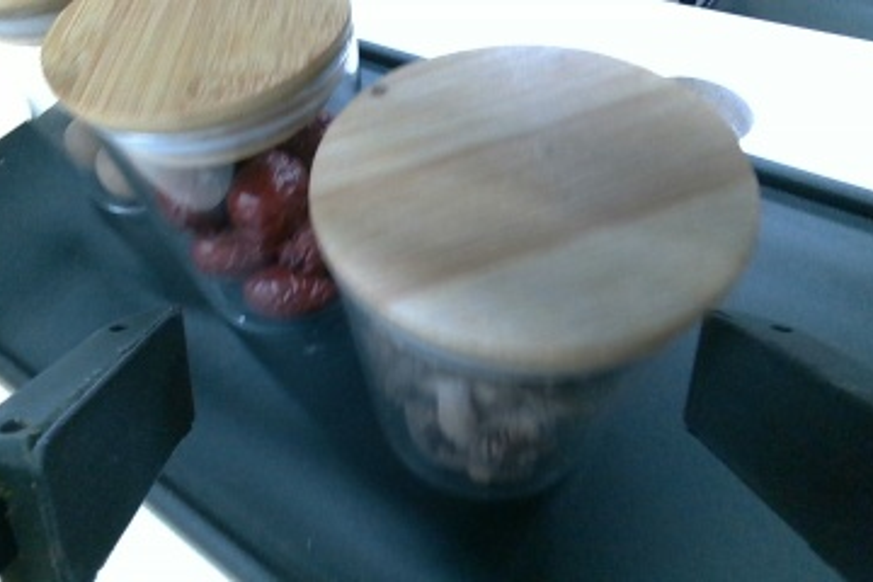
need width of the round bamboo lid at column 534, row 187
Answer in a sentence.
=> To grasp the round bamboo lid at column 534, row 187, the gripper must open about 0.065 m.
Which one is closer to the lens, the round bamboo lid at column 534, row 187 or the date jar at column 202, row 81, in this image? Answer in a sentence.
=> Of the date jar at column 202, row 81 and the round bamboo lid at column 534, row 187, the one nearer the lens is the round bamboo lid.
